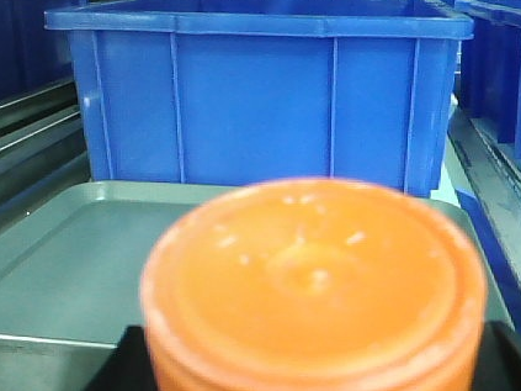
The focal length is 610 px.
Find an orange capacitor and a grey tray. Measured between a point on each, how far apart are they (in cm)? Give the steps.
Orange capacitor: pixel (314, 294), depth ≈ 7.8 cm
Grey tray: pixel (38, 257), depth ≈ 46.2 cm
Offset across the image ≈ 20.7 cm
Depth offset = 46.2 - 7.8 = 38.4 cm
Total distance = √(offset across the image² + depth offset²) = √(20.7² + 38.4²) = 43.6 cm
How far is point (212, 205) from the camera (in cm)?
9.5
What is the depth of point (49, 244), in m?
0.483
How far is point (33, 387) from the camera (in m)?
0.325
